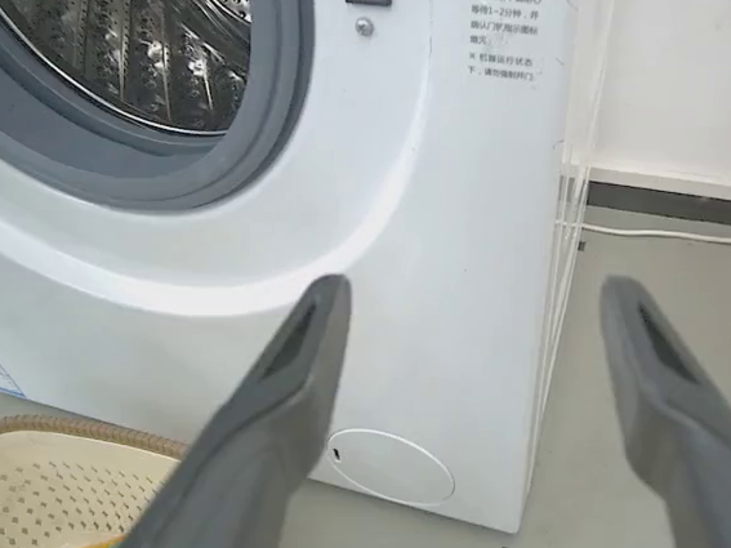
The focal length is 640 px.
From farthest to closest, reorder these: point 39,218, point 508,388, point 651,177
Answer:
point 651,177
point 39,218
point 508,388

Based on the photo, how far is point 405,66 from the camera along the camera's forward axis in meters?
0.307

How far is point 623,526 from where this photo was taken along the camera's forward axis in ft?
1.851

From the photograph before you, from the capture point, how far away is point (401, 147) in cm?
33.6

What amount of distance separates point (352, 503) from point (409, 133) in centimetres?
41.6

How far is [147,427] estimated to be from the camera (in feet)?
2.158

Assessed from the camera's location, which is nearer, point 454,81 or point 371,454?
point 454,81

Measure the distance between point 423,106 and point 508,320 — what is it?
0.455 feet

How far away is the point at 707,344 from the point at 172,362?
575 millimetres

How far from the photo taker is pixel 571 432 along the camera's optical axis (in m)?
0.644

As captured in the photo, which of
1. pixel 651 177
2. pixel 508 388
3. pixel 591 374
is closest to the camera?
pixel 508 388

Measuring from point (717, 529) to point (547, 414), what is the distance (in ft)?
2.078

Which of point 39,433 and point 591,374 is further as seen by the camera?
point 591,374

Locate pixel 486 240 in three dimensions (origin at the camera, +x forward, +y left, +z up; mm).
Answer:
(334, -65, 18)

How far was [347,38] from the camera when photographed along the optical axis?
0.312 m

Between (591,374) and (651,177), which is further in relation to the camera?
(651,177)

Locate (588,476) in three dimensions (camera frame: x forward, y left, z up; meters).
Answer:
(0.605, -0.219, -0.201)

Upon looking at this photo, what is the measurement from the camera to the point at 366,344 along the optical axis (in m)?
0.433

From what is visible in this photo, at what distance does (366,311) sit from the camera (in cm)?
41.2

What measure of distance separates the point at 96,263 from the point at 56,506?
0.236m

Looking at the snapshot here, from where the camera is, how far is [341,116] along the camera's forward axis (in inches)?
13.54

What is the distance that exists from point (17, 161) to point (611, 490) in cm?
57.5

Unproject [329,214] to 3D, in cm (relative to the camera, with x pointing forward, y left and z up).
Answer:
(39.4, 2.2, 3.7)
